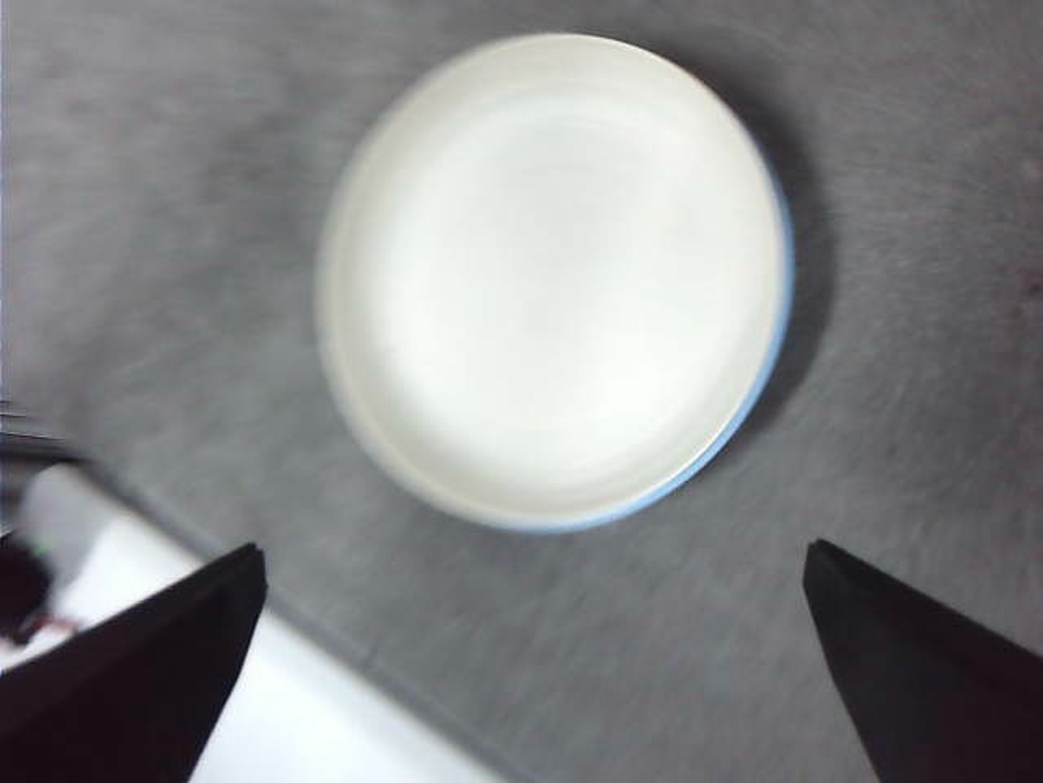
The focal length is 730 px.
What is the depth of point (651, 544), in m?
0.297
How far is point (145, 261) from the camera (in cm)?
47.5
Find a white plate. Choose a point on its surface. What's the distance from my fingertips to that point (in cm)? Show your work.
Where the fingertips would meet: at (540, 565), depth: about 12.3 cm
White plate: at (556, 265), depth: about 32.3 cm
Forward = object depth - fingertip depth = 32.3 - 12.3 = 20.0 cm
Right of the fingertips: about 0.9 cm
Down from the fingertips: about -8.4 cm
Straight-line distance = sqrt(forward^2 + right^2 + down^2) = sqrt(20.0^2 + 0.9^2 + (-8.4)^2) = 21.7 cm
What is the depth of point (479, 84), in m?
0.334
